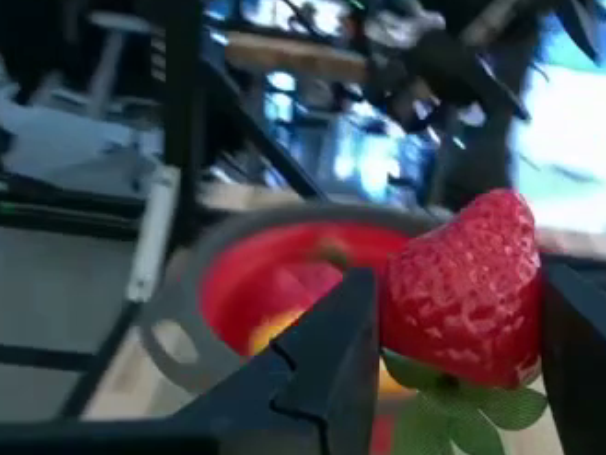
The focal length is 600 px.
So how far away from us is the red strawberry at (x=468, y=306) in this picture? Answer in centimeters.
Approximately 9.4 centimeters.

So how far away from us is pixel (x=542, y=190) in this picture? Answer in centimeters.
Approximately 307.7 centimeters.

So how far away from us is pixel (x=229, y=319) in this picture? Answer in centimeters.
Approximately 36.1 centimeters.

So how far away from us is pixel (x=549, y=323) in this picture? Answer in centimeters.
Approximately 9.2 centimeters.

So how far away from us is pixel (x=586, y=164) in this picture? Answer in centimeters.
Approximately 337.8 centimeters.

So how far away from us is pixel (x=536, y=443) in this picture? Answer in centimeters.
Approximately 53.1 centimeters.

